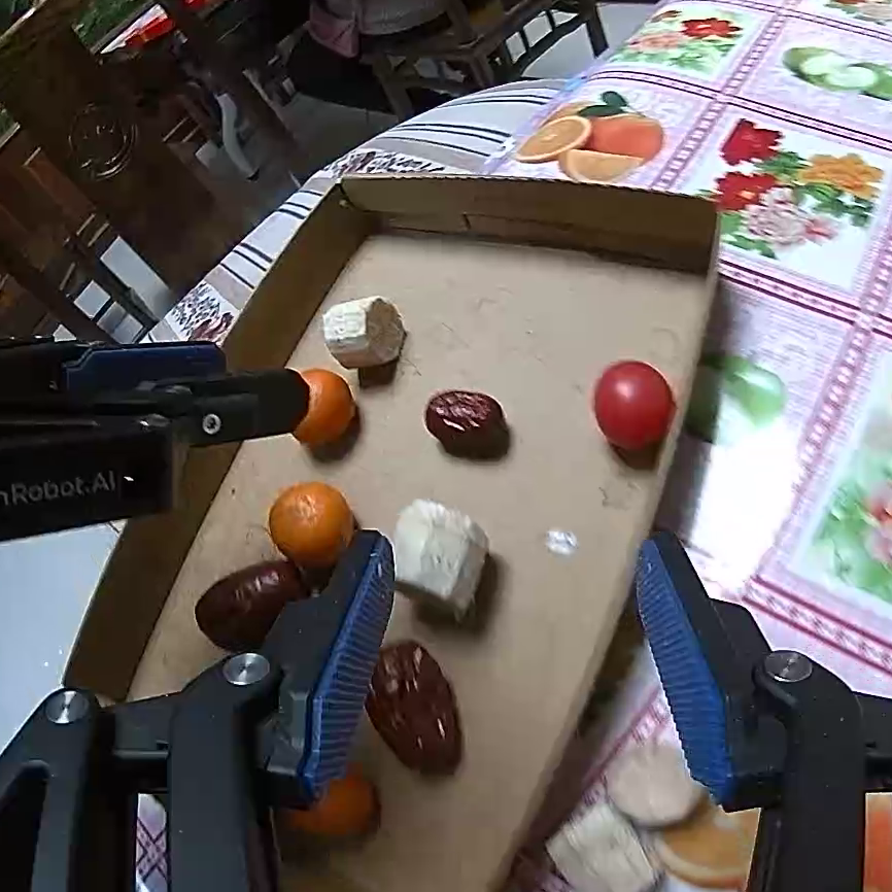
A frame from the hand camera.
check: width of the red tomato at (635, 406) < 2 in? Yep
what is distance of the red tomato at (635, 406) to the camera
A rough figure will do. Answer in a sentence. Relative to the camera, the red tomato at (635, 406) sits at a depth of 9 in.
